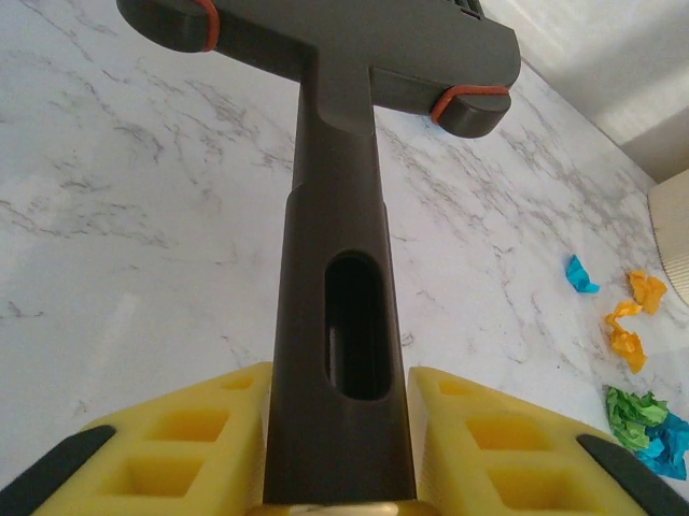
The spot at pixel <126, 156> has a depth from the camera of 20.9 centimetres.
From the camera's viewpoint, the farther of the dark brown brush near <339, 324> and the scraps near <626, 340> is the scraps.
Taking the spot at pixel <149, 416> as the reference, the spot at pixel <662, 327> is farther away by 40.5 centimetres.
